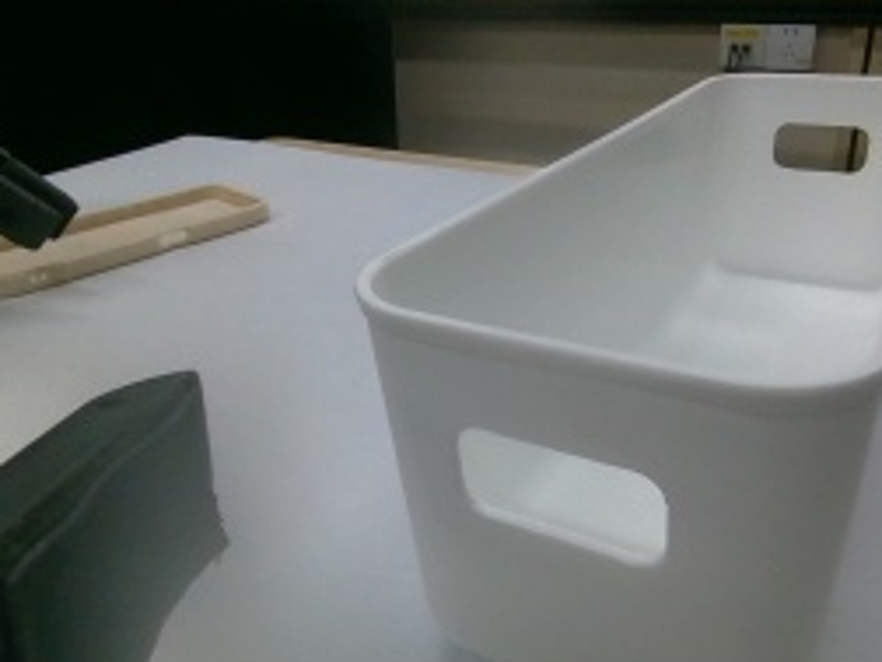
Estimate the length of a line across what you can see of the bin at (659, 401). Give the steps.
True span ≈ 9.3 cm
Edge pixels: (357, 285), (873, 430)
Span in pixels = √((873 - 357)² + (430 - 285)²) = 536 px
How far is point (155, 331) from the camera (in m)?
0.361
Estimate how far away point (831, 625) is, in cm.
20.0
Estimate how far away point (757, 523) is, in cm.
12.2
